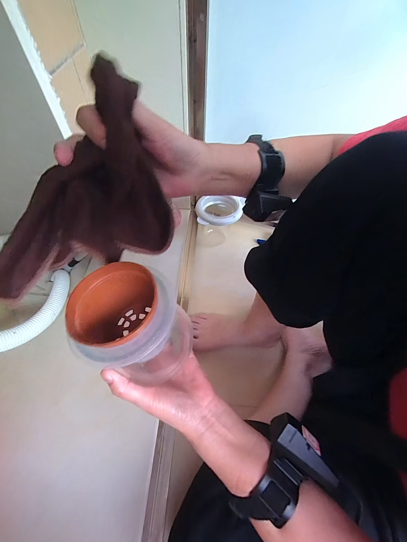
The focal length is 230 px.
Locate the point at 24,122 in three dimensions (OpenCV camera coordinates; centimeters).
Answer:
(-30.5, -25.3, 38.1)

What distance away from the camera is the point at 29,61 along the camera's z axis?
0.30 metres

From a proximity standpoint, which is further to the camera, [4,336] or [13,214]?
[13,214]

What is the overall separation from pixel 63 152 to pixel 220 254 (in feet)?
1.80

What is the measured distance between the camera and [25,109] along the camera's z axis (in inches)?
14.15

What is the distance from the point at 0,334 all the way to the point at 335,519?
49.7 cm

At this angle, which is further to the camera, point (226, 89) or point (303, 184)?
point (226, 89)

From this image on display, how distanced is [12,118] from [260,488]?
2.059 ft

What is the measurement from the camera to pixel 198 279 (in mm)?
660

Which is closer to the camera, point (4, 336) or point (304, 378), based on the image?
point (4, 336)

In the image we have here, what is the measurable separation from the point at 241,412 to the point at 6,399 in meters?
0.47

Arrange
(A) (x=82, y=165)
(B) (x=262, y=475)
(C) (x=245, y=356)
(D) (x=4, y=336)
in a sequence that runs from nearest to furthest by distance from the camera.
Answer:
1. (A) (x=82, y=165)
2. (B) (x=262, y=475)
3. (D) (x=4, y=336)
4. (C) (x=245, y=356)

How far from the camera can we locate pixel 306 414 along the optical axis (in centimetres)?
40.5

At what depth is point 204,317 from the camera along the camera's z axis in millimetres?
564

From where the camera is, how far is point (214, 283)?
0.66 meters

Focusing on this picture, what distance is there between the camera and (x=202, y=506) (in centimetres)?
30.1

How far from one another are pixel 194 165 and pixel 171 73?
0.38 m

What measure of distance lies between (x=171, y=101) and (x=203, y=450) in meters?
0.65

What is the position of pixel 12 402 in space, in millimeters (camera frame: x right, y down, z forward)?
(-375, 258, 428)

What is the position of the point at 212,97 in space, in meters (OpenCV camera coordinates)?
(0.019, -0.372, 0.494)

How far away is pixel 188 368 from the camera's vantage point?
0.30m

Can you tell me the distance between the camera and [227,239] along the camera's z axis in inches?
28.38

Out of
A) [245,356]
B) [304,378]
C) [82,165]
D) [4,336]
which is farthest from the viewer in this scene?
[245,356]
